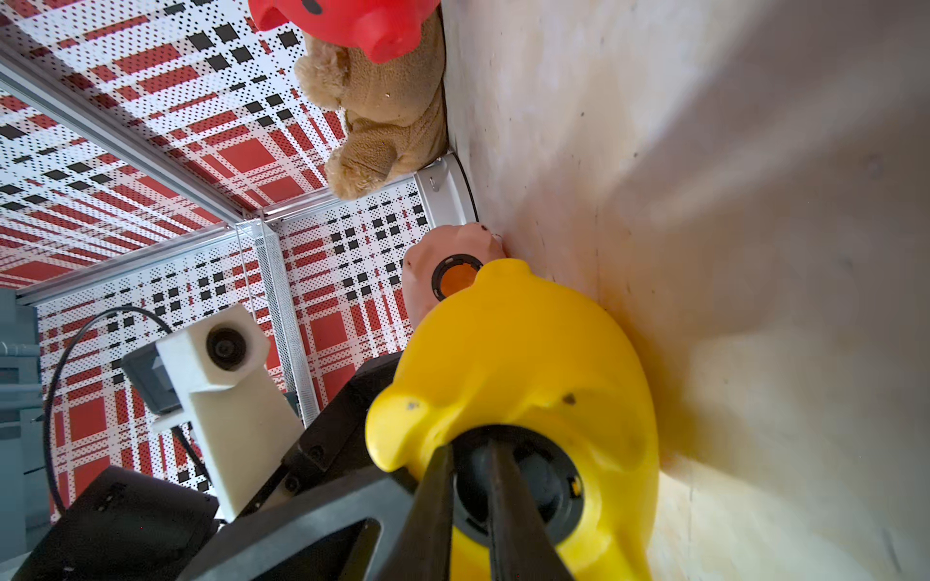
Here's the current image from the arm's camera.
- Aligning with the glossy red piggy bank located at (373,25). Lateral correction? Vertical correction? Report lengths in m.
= 0.044 to the left, 0.120 up
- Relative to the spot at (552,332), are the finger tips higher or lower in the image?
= lower
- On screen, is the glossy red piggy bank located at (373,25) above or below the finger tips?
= above
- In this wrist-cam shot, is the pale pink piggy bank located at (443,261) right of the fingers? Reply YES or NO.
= NO
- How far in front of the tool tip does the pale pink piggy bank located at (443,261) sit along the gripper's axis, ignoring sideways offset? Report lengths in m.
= 0.179
